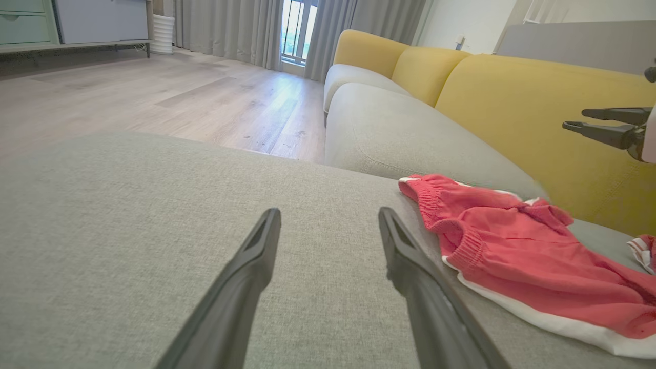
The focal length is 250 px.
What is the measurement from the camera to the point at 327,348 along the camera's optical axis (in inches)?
5.82

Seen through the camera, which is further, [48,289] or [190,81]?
[190,81]

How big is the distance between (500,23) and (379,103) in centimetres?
125.8

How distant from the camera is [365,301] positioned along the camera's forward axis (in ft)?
0.589

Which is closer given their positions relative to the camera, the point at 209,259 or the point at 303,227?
the point at 209,259

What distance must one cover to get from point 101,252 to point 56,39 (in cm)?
216.8

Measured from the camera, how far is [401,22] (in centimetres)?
305.2

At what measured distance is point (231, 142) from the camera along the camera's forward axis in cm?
121.1

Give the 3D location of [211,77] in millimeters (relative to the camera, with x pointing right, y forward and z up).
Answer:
(-1026, 2192, 1044)

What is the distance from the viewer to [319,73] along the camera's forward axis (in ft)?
10.964

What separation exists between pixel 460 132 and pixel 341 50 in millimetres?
2033

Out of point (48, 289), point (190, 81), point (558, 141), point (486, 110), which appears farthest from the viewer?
point (190, 81)

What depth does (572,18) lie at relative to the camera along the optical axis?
130.9cm

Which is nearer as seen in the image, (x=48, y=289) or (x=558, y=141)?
(x=48, y=289)

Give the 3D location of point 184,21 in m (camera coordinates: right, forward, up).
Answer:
(-1.767, 3.004, 2.146)

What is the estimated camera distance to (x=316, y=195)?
289 millimetres

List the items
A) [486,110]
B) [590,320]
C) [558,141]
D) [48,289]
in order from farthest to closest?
[486,110] > [558,141] > [590,320] > [48,289]

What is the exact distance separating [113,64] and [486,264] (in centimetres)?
265.3

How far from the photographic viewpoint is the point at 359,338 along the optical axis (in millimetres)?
157

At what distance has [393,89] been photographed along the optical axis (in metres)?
1.597

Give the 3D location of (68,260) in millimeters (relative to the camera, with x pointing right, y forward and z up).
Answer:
(-171, 158, -43)

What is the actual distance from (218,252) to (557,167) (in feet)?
2.907

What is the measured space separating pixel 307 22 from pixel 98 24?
231.5 cm
